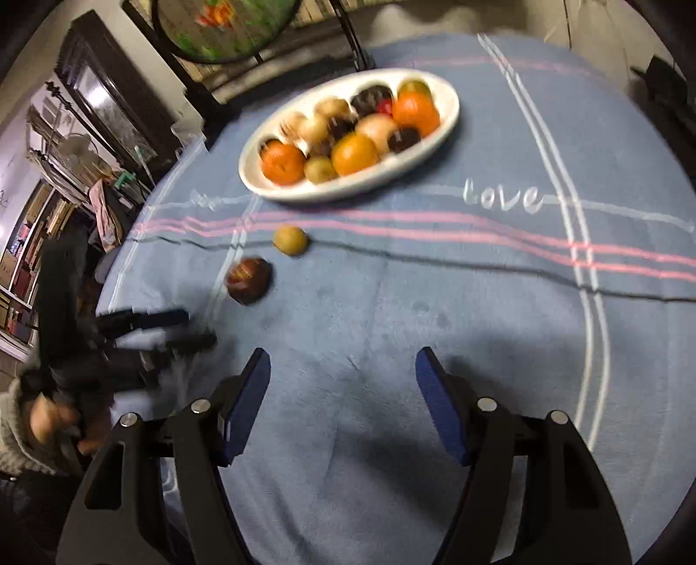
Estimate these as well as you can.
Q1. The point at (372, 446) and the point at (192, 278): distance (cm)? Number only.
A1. 25.5

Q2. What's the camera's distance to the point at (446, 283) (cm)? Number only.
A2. 16.3

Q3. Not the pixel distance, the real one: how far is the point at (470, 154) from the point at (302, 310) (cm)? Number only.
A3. 19.8

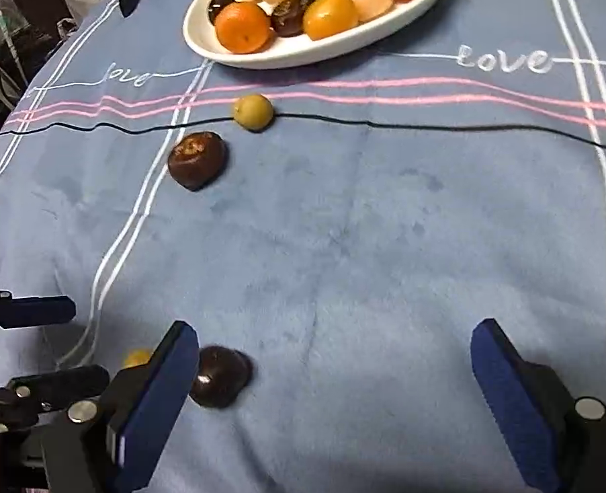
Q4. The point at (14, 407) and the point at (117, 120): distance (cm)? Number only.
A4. 29.1

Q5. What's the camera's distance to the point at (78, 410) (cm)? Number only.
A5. 7.6

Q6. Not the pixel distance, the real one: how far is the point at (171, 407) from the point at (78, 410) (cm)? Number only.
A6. 2.6

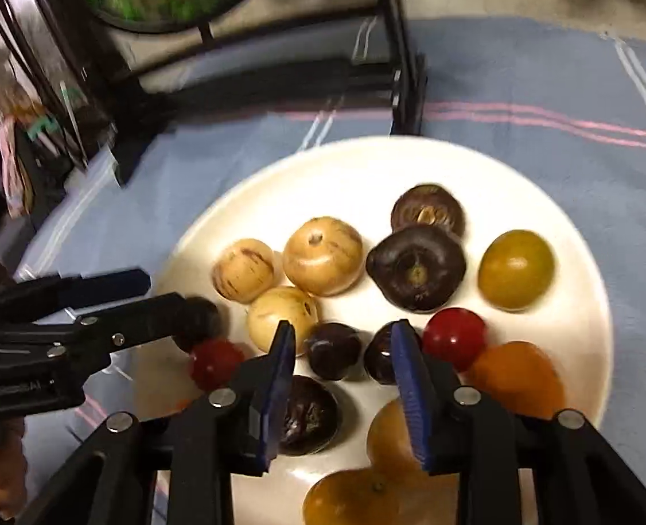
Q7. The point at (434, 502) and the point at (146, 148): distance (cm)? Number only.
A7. 46.4

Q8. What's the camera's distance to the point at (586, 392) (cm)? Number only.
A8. 11.1

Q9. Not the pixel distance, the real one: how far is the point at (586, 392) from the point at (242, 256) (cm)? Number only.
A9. 18.9

